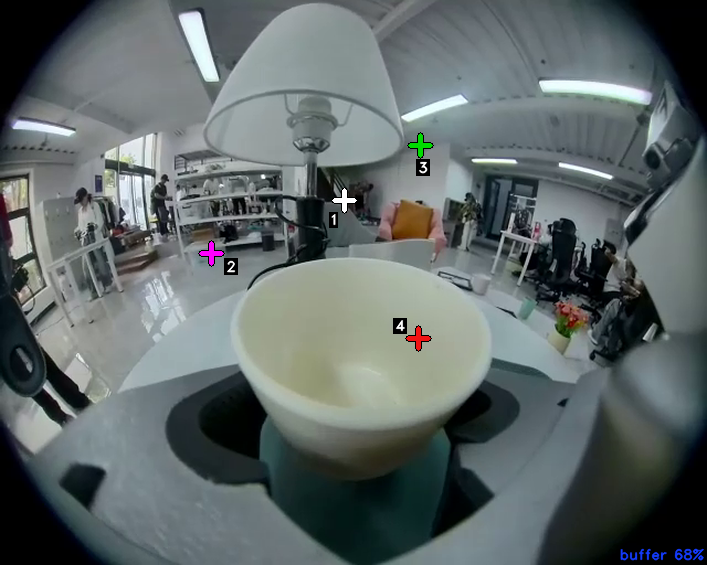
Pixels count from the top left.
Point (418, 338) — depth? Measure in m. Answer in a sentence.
The depth is 0.11 meters.
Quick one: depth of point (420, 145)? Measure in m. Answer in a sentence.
I'd say 3.66 meters.
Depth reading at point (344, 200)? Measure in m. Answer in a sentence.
Point (344, 200) sits about 5.76 meters away.
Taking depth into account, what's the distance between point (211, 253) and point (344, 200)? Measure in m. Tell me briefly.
Around 4.78 meters.
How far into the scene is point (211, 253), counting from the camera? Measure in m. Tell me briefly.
Somewhere near 2.21 meters.
